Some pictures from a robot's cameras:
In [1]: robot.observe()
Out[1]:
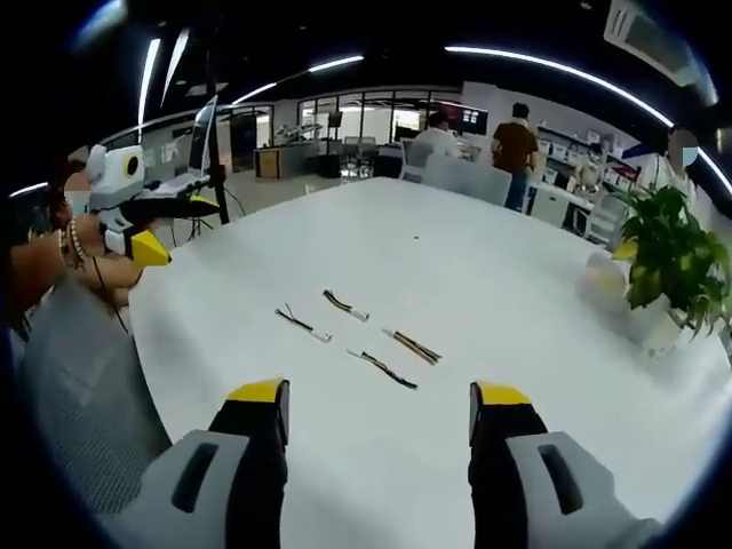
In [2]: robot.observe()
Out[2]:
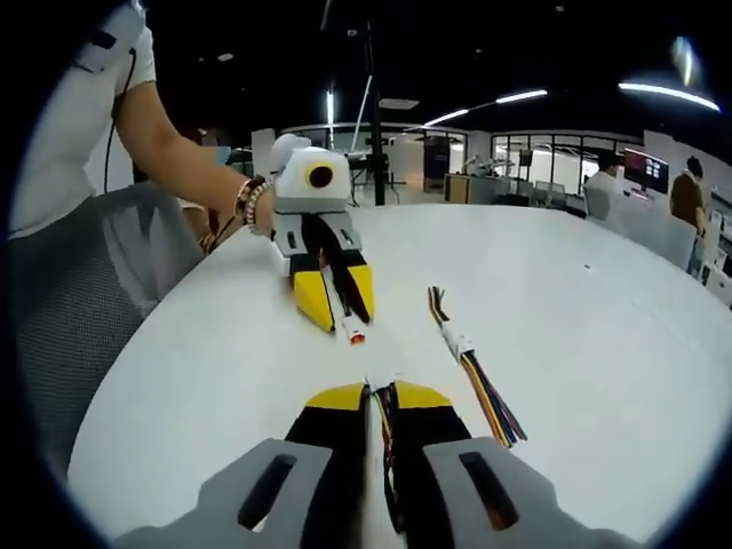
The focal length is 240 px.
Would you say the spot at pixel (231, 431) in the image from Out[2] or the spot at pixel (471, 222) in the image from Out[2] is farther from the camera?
the spot at pixel (471, 222) in the image from Out[2]
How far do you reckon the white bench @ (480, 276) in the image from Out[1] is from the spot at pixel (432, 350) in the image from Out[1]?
0.221 metres
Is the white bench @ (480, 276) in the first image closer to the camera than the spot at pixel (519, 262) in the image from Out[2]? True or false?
false
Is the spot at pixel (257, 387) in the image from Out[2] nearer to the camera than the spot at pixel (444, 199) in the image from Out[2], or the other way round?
the spot at pixel (257, 387) in the image from Out[2]
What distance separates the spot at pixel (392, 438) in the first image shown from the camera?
0.194 metres
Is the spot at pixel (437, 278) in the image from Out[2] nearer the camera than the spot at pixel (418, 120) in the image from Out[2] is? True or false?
true
